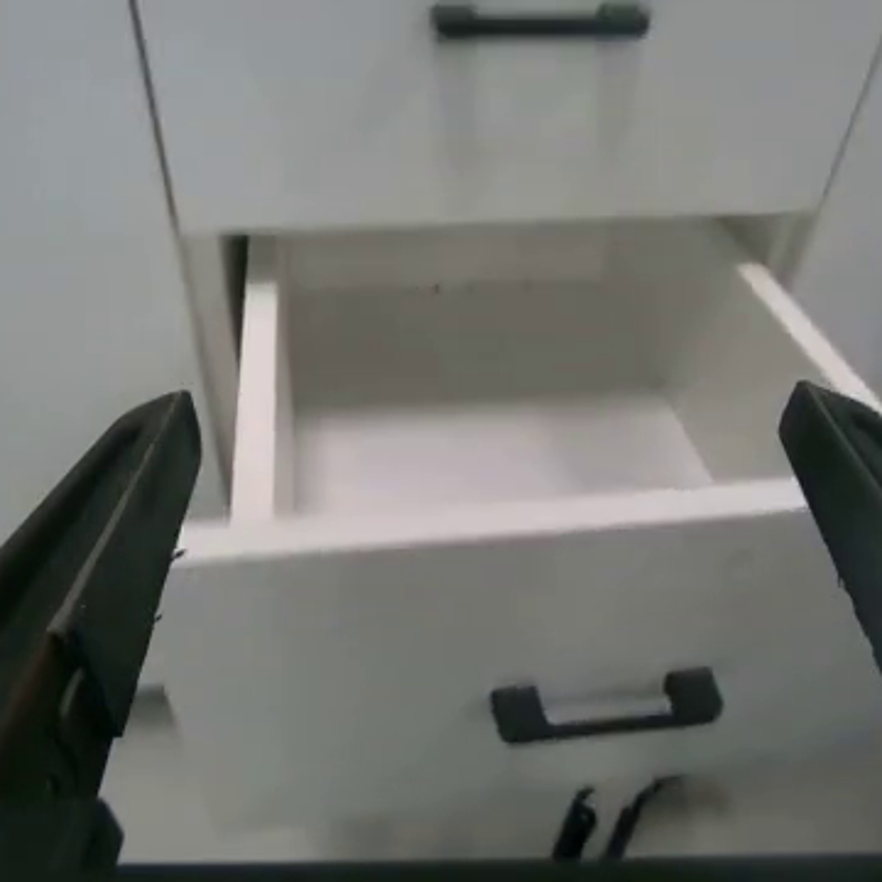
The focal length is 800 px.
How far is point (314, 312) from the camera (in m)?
0.688
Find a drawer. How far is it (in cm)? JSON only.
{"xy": [344, 123], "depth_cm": 41.3}
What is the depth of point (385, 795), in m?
0.407
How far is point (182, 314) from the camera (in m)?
0.470
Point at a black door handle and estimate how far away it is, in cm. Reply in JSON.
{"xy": [692, 689], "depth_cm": 36.3}
